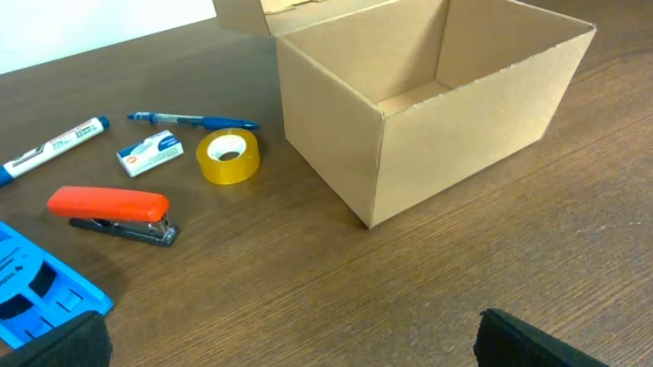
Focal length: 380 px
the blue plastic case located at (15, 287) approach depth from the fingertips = 12 cm
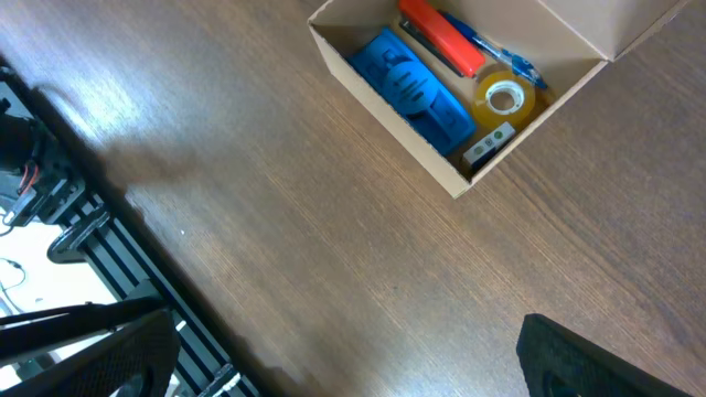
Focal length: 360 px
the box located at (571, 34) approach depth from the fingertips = 22 cm
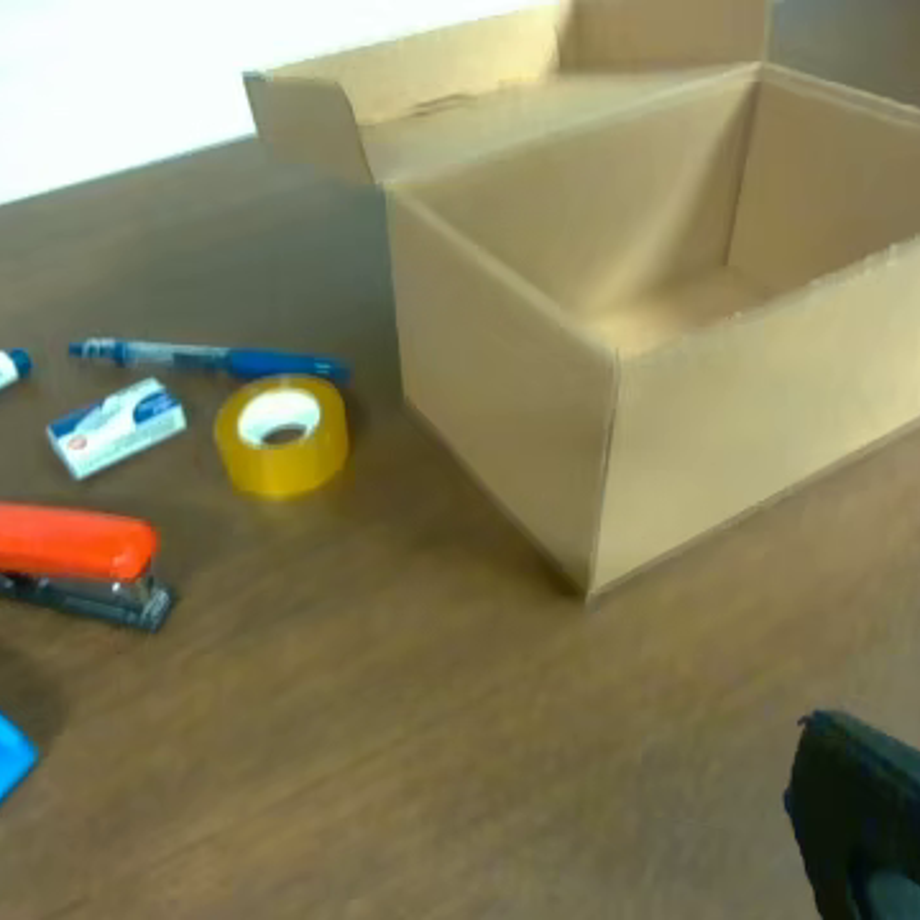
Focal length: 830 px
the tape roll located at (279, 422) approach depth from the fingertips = 24 cm
